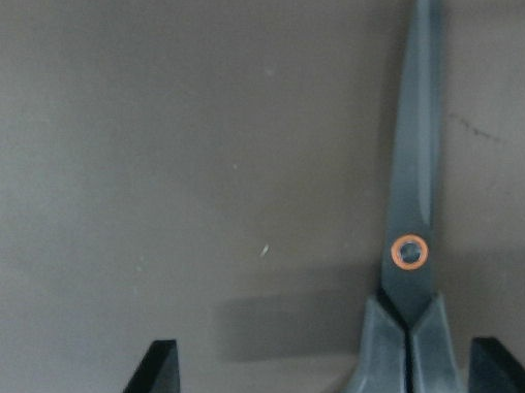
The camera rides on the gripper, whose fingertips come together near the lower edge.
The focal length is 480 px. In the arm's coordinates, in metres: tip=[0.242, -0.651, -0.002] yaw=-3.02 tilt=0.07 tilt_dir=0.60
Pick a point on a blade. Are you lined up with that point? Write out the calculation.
Blade: at (408, 286)
Spot straight below the gripper: (320, 385)
Error right in the picture: about 0.027 m
Error up in the picture: about 0.038 m
Picture right, in the arm's axes = (cos(yaw), sin(yaw)) = (cos(-3.02), sin(-3.02)) = (-0.993, -0.121)
Picture up, in the arm's axes = (-sin(yaw), cos(yaw)) = (0.121, -0.993)
Move = error right * picture right + error up * picture up = 0.027 * (-0.993, -0.121) + 0.038 * (0.121, -0.993) = (-0.022, -0.041) m
Target = tip + move = (0.242, -0.651) + (-0.022, -0.041) = (0.220, -0.692) m
Distance to move = sqrt((-0.022)^2 + (-0.041)^2) = 0.047 m
Lined up (within 0.02 m)? 0.047 >= 0.02, so no
